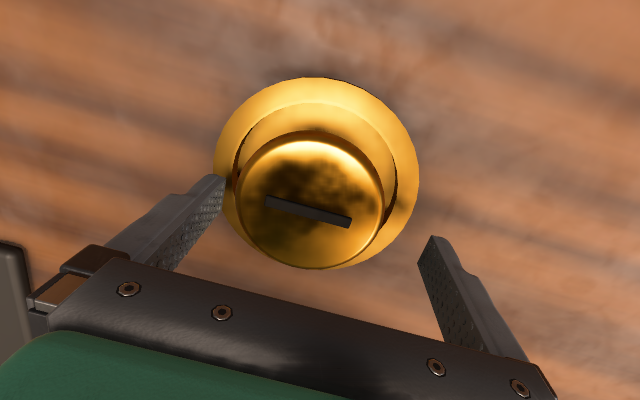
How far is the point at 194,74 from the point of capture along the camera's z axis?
164 millimetres

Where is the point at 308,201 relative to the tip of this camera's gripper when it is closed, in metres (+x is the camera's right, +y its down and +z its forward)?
(-0.009, -0.011, -0.015)

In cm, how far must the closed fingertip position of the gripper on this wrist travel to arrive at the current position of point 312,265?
2.5

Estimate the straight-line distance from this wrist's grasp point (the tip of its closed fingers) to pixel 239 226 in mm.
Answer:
61

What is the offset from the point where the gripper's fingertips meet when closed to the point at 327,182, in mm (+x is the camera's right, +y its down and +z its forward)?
(0, -20, -20)

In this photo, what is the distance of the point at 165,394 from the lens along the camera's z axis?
50 mm

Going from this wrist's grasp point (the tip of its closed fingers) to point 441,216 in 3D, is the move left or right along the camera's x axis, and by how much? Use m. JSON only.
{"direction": "right", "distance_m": 0.072}

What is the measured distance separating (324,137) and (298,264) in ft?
0.232

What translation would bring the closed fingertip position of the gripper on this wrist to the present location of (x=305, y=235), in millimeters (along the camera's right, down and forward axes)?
(-11, 7, -6)

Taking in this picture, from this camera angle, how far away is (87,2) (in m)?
0.153

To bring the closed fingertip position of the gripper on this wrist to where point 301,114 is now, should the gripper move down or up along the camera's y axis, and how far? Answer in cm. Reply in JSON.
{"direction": "up", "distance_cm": 5.9}

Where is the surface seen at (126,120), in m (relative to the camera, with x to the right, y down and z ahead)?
(-0.113, -0.046, 0.178)

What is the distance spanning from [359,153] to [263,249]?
0.072 metres

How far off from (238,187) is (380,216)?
7.1 cm

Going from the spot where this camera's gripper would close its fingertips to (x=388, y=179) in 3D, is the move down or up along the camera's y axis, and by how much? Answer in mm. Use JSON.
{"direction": "up", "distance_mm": 24}

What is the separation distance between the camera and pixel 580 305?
21.1cm

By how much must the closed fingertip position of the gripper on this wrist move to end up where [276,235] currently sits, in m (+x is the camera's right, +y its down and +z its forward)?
(-0.026, 0.007, -0.005)

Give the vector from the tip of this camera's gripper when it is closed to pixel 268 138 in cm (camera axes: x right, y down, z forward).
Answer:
(-3.3, -4.7, 1.2)

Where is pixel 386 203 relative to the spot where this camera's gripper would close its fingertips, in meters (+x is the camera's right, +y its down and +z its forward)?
(0.038, -0.010, 0.024)

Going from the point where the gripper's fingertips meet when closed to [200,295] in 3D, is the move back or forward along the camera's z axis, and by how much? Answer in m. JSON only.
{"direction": "back", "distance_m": 0.094}
